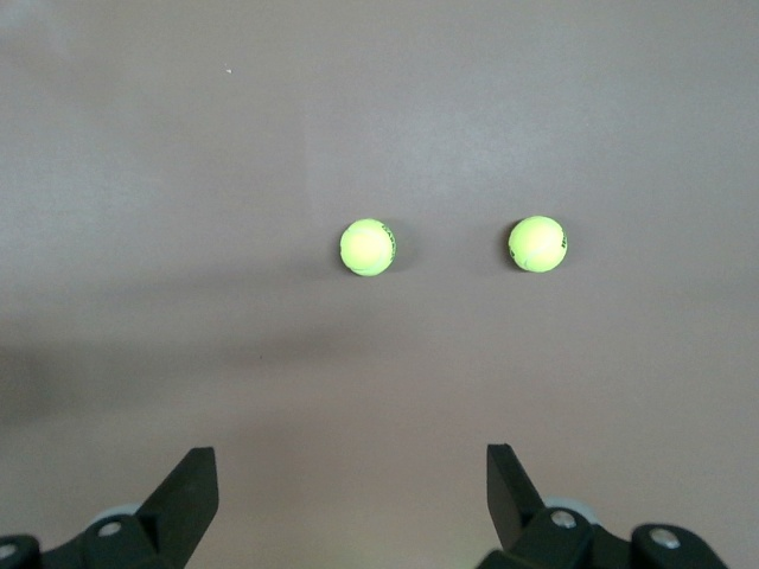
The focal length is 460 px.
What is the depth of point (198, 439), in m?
0.64
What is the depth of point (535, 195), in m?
0.57
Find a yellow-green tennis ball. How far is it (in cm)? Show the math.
Position in the image: (368, 243)
Edge pixels: (368, 219), (368, 275)
Apparent size = 275 - 219 = 56 px
Actual size ≈ 6.5 cm
Distance from the camera = focal length · actual size / apparent size = 460 · 6.5 / 56 = 53.4 cm
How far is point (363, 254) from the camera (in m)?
0.53
